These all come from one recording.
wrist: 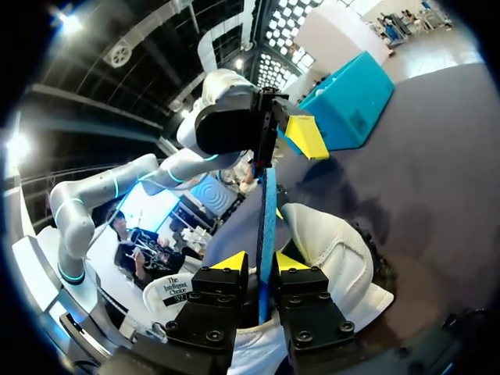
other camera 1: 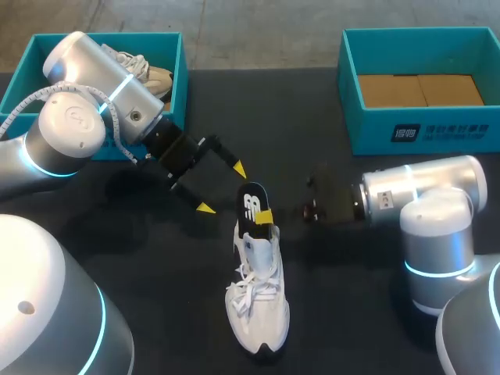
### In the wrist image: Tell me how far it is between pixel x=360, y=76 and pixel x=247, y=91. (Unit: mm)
290

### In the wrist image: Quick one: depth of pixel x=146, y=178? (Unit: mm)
508

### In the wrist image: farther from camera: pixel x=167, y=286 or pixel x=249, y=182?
pixel x=249, y=182

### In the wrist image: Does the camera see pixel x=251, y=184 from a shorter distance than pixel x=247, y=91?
No.

